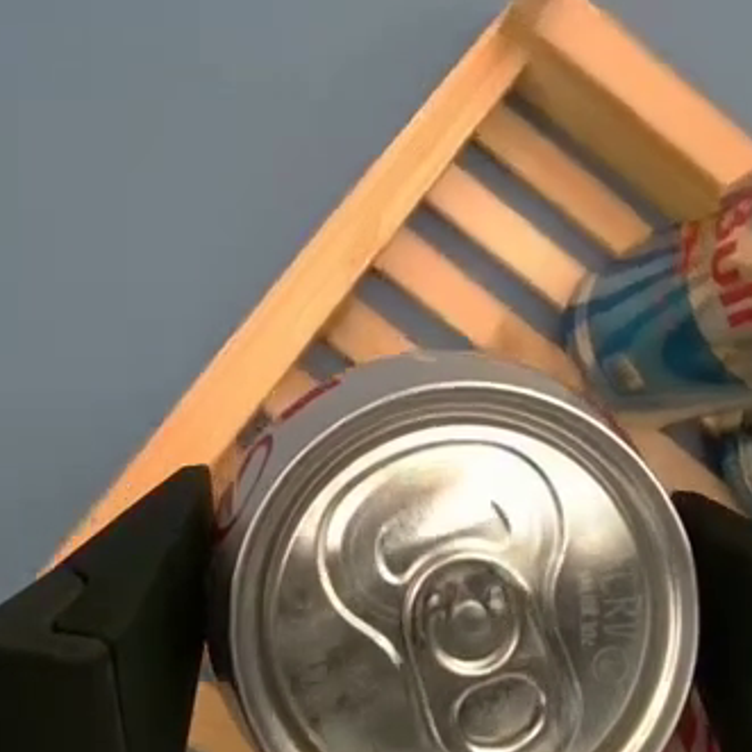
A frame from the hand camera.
[request] The silver cola can near (455, 625) — depth?
[A] 6.4 centimetres
[B] 10.3 centimetres
[C] 16.7 centimetres
[reply] B
[request] lateral delta fingertips to the silver cola can near (455, 625)
In cm, please.
[reply] left by 0.2 centimetres
[request] Tell me whether the silver cola can near (455, 625) is above or below the gripper axis in the wrist view, and how far. In cm, please.
[reply] down by 0.9 centimetres
